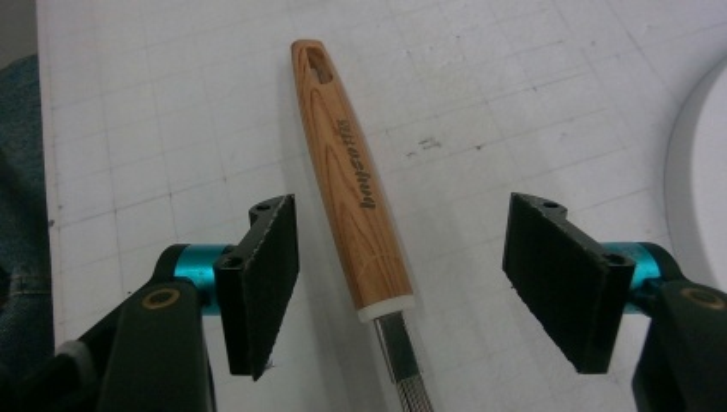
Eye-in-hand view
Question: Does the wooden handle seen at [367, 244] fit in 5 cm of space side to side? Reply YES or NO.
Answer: YES

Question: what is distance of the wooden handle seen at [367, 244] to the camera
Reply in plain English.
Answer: The depth of the wooden handle seen at [367, 244] is 12.5 cm.

